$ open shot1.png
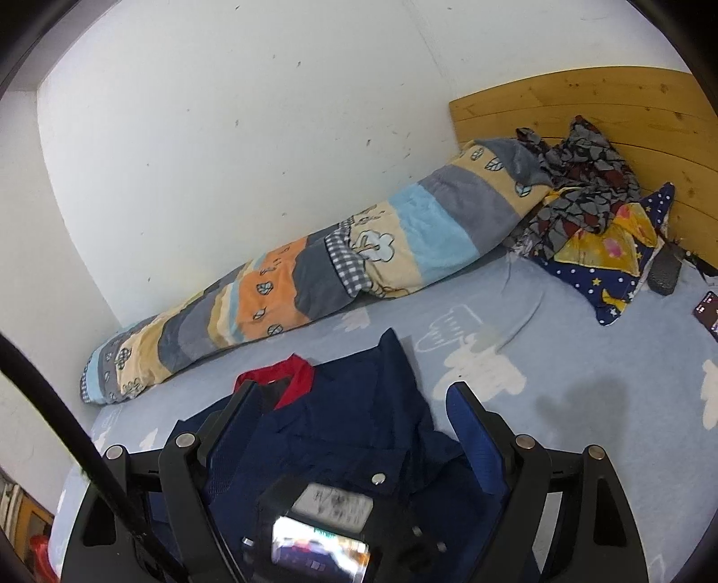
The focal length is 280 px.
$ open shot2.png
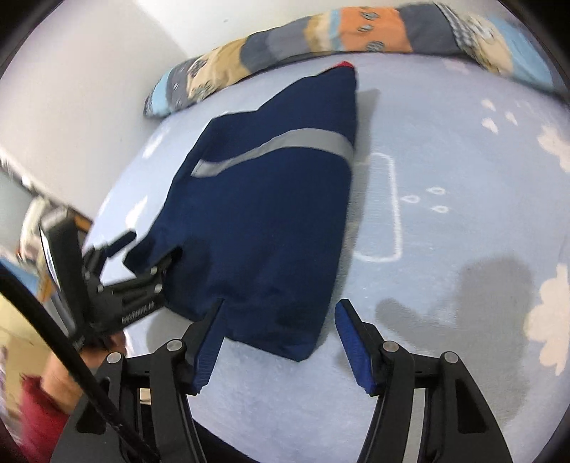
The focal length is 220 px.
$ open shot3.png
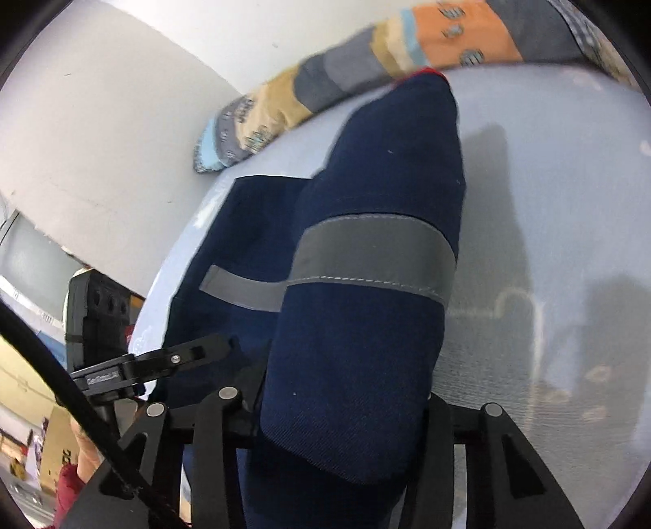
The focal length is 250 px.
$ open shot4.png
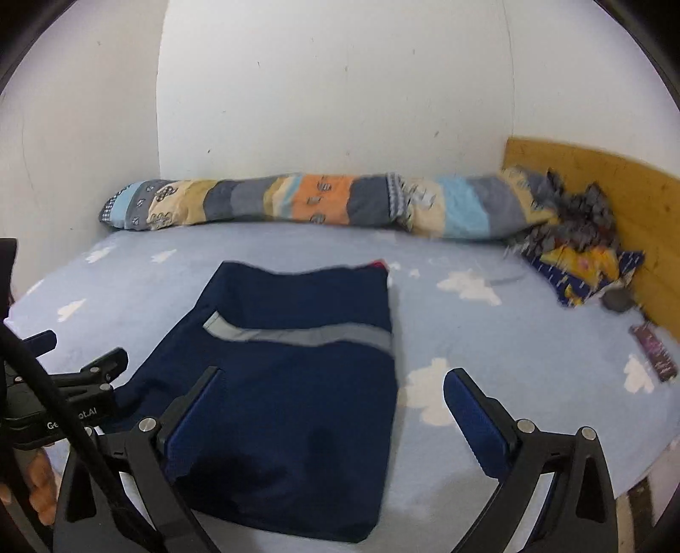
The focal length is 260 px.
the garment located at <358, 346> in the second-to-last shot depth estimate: 75 mm
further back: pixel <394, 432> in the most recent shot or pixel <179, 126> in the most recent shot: pixel <179, 126> in the most recent shot
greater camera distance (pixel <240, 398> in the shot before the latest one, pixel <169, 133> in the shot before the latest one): pixel <169, 133> in the shot before the latest one
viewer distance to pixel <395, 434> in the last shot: 214 mm
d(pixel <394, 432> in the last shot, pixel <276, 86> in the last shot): 1379 mm
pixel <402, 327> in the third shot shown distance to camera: 76 mm
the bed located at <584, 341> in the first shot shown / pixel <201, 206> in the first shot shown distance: 1272 mm
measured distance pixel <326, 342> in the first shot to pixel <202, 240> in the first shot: 849 mm
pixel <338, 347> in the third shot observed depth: 76 mm
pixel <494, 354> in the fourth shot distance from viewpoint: 296 mm
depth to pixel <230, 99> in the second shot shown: 528 mm
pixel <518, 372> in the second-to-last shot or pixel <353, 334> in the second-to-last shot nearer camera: pixel <353, 334> in the second-to-last shot
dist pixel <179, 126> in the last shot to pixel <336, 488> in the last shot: 1618 mm
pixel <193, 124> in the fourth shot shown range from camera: 1023 mm
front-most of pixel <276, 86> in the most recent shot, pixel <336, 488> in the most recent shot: pixel <336, 488> in the most recent shot
